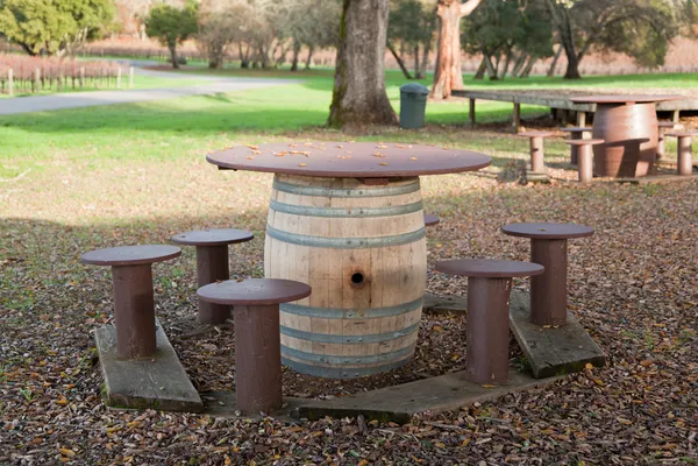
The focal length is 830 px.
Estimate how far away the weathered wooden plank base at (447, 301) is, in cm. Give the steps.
Edge pixels: (423, 302), (466, 304)
Physical size ≈ 30.8 cm
Size in the image = √((466 - 423)² + (304 - 302)²) = 43 px
Distance from the camera = focal length · physical size / size in the image = 830 · 30.8 / 43 = 594.5 cm
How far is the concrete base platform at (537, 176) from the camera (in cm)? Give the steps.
Edge pixels: (525, 176), (550, 177)
Physical size ≈ 37.6 cm
Size in the image = √((550 - 525)² + (177 - 176)²) = 25 px
Distance from the camera = focal length · physical size / size in the image = 830 · 37.6 / 25 = 1248.3 cm
